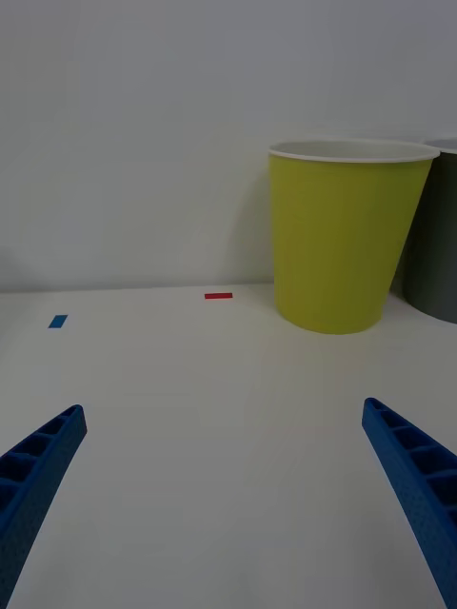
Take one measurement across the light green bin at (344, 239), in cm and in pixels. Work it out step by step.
True span ≈ 27.0 cm
Edges: (354, 141), (354, 332)
Span in the image = 332 - 141 = 191 px
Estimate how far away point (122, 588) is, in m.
0.24
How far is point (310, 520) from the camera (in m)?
0.28
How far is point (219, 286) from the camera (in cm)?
65.0
